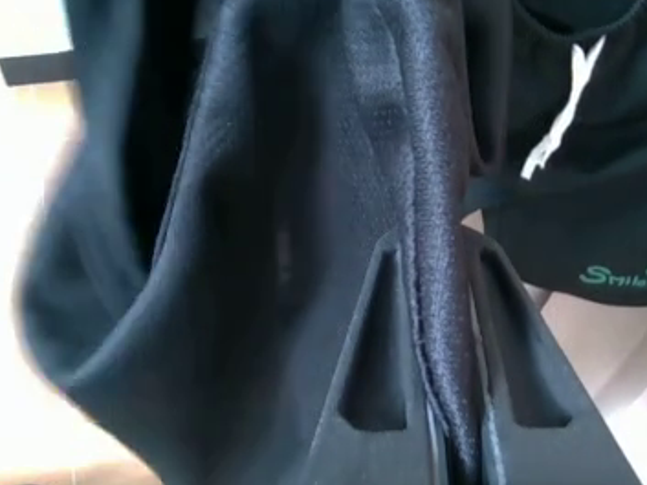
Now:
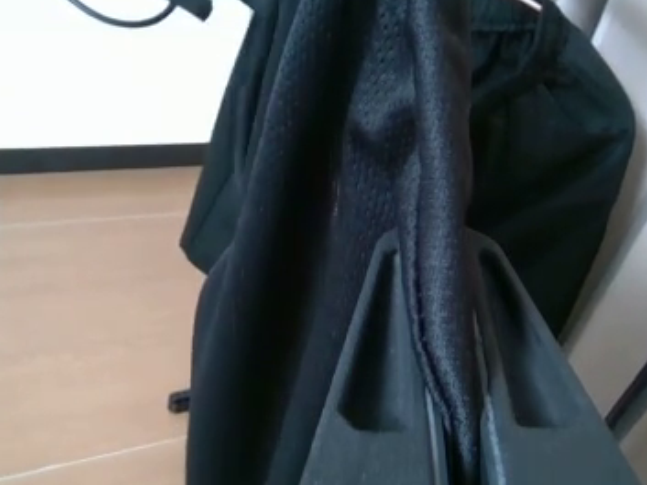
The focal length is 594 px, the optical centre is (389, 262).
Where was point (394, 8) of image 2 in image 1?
moved
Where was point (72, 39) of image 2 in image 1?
out of view
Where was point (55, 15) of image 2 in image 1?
out of view
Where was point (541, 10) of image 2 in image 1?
out of view
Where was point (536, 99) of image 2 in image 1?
out of view
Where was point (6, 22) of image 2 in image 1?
out of view
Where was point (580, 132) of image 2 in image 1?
out of view
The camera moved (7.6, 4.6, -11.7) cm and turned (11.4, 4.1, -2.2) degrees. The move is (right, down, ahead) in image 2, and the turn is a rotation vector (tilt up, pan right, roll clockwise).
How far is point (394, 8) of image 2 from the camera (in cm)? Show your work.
Same point in image 1: it moved, so can't triangulate
Depth ~ 12.4 cm
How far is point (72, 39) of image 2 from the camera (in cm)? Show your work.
Same point in image 1: out of view, so can't triangulate
Depth ~ 159.8 cm
